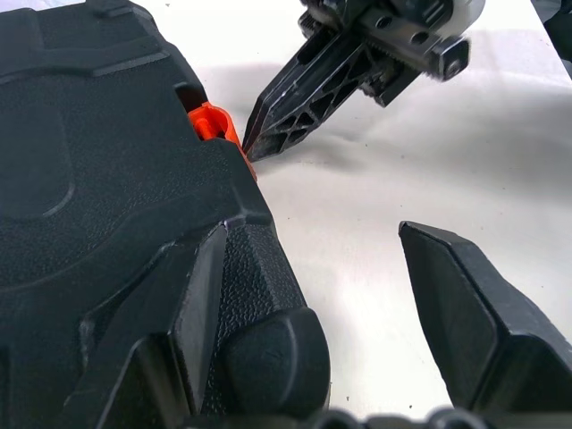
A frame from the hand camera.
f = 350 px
Which one is more in the foreground, the spot at column 406, row 234 or the spot at column 232, row 382? Answer in a sentence.
Answer: It's the spot at column 232, row 382.
Could you estimate how far the spot at column 353, row 53 is from the camera? A rough figure will do. Answer in a sentence.
Answer: It's about 15 centimetres away.
camera to the spot at column 316, row 320 distance pls
A rough figure will do. Answer in a sentence.
Answer: The depth is 9 centimetres.
At what distance from the camera does the spot at column 369, row 86 appear? A rough figure will do. Tell me briefly.
Answer: 18 centimetres from the camera.
